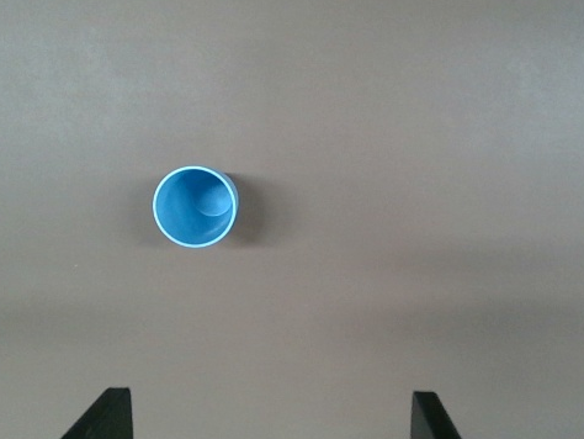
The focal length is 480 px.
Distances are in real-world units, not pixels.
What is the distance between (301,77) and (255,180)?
0.423 ft

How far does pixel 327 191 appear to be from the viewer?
563mm

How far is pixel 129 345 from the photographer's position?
0.593m

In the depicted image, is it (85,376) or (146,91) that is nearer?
(146,91)

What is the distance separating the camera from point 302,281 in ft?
1.900

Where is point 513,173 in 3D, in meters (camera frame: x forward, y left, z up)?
(0.557, -0.263, 0.055)

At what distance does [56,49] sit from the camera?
540mm

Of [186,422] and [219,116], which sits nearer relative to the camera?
[219,116]

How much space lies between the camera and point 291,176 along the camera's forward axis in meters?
0.560

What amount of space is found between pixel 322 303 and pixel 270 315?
0.213 feet

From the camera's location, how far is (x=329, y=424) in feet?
1.994

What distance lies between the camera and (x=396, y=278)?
0.578 m

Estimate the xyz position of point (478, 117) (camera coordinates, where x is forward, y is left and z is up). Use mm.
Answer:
(548, -217, 118)

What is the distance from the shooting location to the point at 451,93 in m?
0.544

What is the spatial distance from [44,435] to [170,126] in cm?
42.7

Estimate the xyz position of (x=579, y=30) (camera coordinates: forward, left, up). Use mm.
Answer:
(532, -328, 216)

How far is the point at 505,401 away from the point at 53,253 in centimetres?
59.5

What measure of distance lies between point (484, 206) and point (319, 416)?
0.335 meters

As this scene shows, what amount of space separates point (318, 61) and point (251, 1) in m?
0.097

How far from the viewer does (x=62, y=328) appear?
590 millimetres
